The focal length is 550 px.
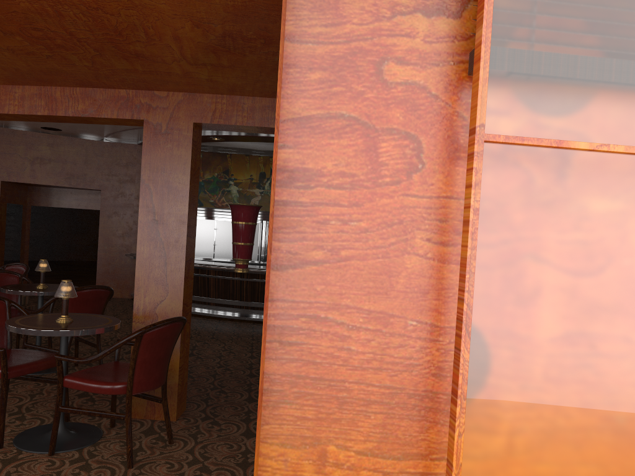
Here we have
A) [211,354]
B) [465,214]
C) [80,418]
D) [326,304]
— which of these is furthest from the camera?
[211,354]

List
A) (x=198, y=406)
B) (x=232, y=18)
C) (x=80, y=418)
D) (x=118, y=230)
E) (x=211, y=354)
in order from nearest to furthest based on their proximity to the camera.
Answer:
(x=232, y=18), (x=80, y=418), (x=198, y=406), (x=211, y=354), (x=118, y=230)

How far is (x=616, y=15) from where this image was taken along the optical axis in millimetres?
1243

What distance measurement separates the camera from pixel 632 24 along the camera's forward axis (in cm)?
125

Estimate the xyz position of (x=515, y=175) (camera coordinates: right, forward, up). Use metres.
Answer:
(0.44, 1.23, 0.16)

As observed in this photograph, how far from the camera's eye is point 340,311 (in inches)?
51.6

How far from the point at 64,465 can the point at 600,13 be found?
3187 mm

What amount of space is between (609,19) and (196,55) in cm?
217

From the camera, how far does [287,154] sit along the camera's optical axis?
129 cm

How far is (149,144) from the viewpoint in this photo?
3.75 meters

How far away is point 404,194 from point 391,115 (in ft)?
0.63

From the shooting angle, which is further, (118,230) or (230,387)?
(118,230)

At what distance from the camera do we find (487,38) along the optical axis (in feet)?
3.95

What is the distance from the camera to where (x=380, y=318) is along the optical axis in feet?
4.32

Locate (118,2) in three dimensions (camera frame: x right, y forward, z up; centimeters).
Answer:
(-82, 227, 100)

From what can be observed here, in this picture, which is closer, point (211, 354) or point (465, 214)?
point (465, 214)

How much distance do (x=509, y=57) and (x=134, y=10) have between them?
1.76 meters

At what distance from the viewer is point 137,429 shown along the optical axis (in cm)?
358

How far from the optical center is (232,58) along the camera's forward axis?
2.93 metres

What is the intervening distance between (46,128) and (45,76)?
11.0m

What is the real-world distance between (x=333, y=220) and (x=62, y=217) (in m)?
24.6

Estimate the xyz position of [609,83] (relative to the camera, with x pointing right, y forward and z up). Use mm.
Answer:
(662, 1246, 368)

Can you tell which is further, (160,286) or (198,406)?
(198,406)
